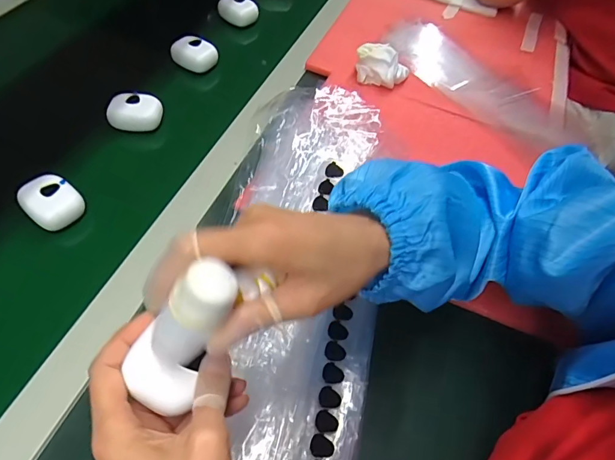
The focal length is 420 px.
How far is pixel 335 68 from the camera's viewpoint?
1.854 ft

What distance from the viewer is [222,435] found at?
0.617 feet

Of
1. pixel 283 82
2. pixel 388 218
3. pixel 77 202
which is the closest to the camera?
pixel 388 218

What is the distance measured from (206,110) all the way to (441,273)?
48.2 centimetres

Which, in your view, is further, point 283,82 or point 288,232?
point 283,82

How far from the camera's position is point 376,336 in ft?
1.179

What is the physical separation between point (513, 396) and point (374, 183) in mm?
231

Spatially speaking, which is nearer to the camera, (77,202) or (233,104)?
(77,202)

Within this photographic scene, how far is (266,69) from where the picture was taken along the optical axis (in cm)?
60.9

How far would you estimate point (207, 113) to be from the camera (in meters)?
0.622

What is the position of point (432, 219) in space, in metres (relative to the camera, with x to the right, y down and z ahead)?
(0.069, -0.005, 0.233)

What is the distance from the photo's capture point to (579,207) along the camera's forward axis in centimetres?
27.9

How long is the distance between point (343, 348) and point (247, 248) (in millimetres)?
186

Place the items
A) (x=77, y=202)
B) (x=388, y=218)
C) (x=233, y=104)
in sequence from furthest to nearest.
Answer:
(x=233, y=104)
(x=77, y=202)
(x=388, y=218)

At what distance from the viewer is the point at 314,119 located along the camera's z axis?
1.387 ft

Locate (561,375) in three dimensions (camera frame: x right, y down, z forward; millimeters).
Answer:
(170, 97, 277)

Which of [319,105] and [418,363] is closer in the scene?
[418,363]

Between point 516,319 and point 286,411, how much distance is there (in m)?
0.220

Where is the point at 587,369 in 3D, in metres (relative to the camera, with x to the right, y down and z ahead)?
(0.169, 0.084, 0.251)

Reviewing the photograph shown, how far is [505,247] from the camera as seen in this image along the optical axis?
31.1 cm

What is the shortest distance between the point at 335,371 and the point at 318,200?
15.9cm

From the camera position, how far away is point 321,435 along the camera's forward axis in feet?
0.992

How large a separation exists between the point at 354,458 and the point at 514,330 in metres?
0.188
